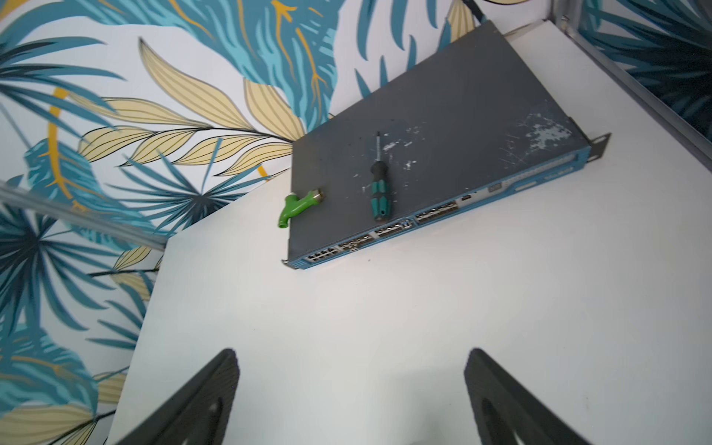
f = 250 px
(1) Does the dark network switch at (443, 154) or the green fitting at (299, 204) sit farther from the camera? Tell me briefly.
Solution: Probably the green fitting.
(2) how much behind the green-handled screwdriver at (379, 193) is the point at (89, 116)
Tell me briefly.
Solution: 0.146 m behind.
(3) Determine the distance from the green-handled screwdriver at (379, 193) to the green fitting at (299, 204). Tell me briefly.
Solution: Looks like 0.170 m.
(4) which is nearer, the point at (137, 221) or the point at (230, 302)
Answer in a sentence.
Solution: The point at (230, 302) is nearer the lens.
